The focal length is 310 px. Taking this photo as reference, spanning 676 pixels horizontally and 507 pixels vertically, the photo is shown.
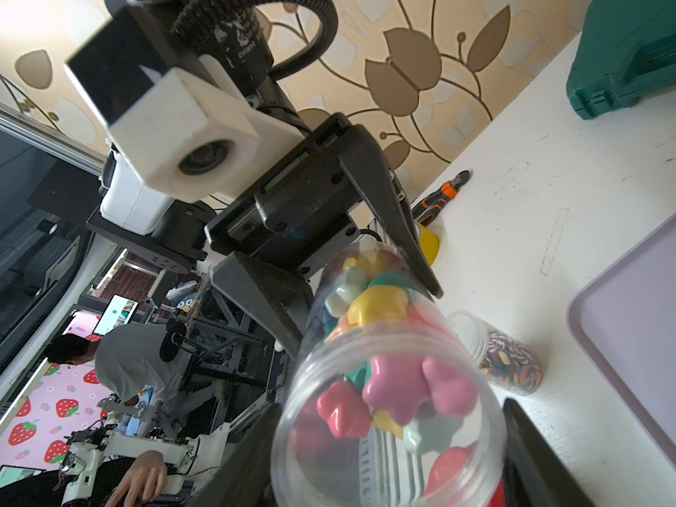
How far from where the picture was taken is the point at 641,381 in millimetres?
239

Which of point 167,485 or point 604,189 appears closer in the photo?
point 604,189

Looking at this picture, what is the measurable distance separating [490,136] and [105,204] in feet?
1.966

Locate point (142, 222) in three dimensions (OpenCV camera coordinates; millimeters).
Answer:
(-230, -36, 407)

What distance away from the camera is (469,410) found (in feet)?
0.272

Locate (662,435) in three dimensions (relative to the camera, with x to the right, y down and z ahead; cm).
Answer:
(26.2, 13.8, 21.7)

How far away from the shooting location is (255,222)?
0.187 m

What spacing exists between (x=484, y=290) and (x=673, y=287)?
0.209 metres

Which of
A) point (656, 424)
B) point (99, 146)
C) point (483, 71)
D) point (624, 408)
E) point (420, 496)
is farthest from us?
point (99, 146)

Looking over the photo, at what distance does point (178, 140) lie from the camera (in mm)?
99

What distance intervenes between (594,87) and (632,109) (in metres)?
0.053

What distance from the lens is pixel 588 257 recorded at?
0.317m

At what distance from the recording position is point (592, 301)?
29.7cm

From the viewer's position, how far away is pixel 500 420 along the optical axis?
0.255 feet

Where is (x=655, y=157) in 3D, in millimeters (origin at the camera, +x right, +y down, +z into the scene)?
(352, -100, 293)

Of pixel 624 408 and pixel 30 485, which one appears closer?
pixel 624 408

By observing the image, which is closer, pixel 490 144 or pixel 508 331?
pixel 508 331

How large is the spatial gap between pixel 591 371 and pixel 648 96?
0.318m

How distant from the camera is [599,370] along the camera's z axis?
10.39 inches

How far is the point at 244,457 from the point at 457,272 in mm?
470

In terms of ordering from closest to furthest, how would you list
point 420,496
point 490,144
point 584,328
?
point 420,496, point 584,328, point 490,144

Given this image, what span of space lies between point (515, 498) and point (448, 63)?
67.6 centimetres

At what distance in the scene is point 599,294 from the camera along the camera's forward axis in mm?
293
